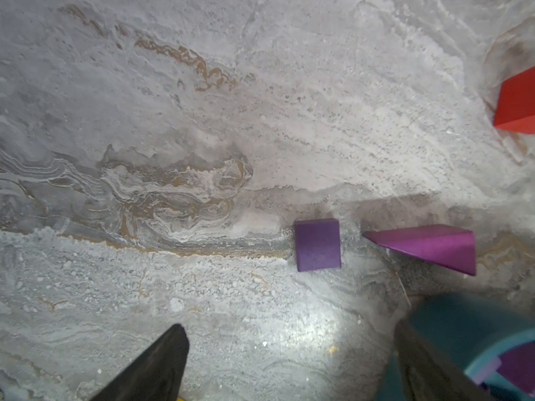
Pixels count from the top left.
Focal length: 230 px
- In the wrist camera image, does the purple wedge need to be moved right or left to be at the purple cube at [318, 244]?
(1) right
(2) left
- (2)
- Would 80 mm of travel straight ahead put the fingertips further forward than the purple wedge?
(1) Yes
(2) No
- (1)
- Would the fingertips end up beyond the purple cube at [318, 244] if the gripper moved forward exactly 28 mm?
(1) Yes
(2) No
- (2)
